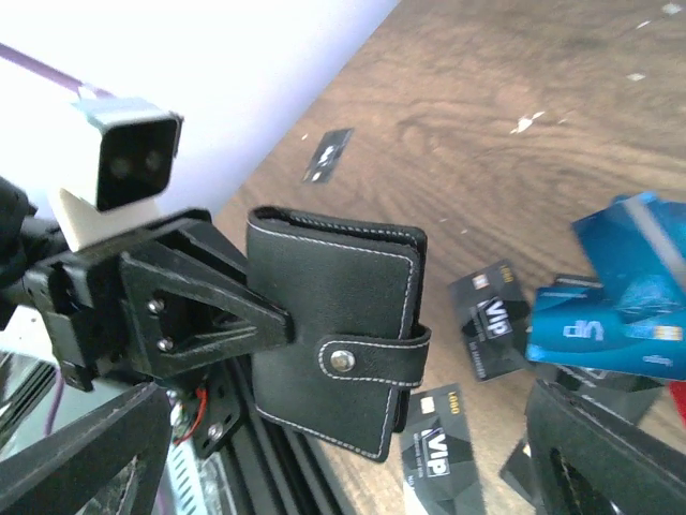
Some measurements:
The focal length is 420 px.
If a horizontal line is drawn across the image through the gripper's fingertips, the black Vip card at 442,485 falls below it.
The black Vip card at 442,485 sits 227 millimetres from the gripper's fingertips.
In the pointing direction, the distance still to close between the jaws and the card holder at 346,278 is 71 millimetres.
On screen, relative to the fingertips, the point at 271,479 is lower.
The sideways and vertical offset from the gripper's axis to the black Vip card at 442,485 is 65 millimetres right and 184 millimetres down.
